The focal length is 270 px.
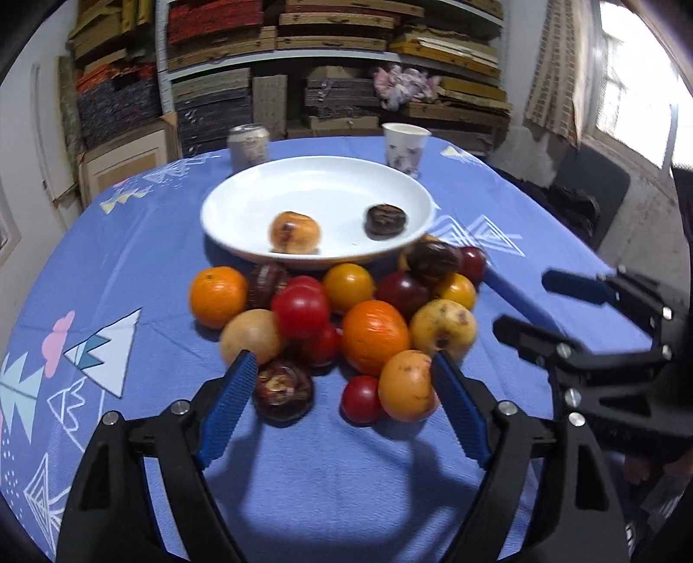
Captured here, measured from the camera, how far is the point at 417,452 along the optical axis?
0.129 meters

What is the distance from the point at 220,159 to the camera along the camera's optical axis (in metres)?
0.448

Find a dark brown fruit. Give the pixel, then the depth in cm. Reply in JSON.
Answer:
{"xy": [385, 220], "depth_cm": 25.1}

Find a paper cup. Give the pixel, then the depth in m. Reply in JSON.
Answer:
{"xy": [405, 145], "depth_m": 0.355}

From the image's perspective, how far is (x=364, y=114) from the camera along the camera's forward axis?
1169 mm

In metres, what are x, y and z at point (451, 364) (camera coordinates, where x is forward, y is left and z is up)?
(0.099, -0.045, -0.032)

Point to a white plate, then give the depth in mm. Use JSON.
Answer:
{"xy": [242, 207], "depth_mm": 298}

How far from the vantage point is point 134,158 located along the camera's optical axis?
88.5 centimetres

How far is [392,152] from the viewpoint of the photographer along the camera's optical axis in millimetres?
375

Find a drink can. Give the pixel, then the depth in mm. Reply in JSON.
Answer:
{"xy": [248, 146], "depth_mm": 340}

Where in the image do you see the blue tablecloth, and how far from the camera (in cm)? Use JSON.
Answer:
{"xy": [130, 242], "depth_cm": 27.1}

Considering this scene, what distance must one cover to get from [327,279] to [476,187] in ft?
1.197

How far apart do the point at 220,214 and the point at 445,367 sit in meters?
0.268

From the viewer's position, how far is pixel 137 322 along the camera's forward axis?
0.187 metres

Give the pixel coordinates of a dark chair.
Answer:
(593, 190)

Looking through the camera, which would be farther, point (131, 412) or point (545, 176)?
point (545, 176)

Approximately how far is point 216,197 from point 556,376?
33.9cm

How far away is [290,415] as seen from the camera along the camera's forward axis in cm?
13.6

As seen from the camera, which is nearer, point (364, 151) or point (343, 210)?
point (343, 210)

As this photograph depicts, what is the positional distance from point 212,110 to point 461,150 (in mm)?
1148

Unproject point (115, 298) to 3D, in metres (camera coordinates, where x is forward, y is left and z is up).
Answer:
(0.204, 0.237, -0.013)

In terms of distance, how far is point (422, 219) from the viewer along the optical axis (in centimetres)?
25.8
